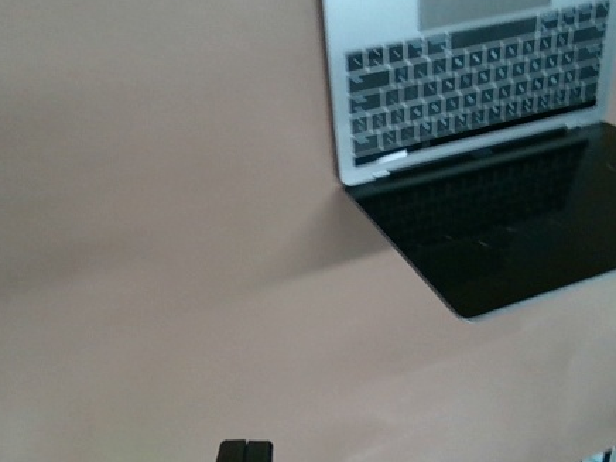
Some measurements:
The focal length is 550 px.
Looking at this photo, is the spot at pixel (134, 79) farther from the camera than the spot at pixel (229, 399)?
No
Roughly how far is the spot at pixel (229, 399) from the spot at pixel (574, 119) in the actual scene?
The estimated distance from the spot at pixel (574, 119) to the spot at pixel (229, 399) is 18.4 in.
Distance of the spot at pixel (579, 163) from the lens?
From where the picture was taken, the spot at pixel (579, 163) is about 20.8 in away.
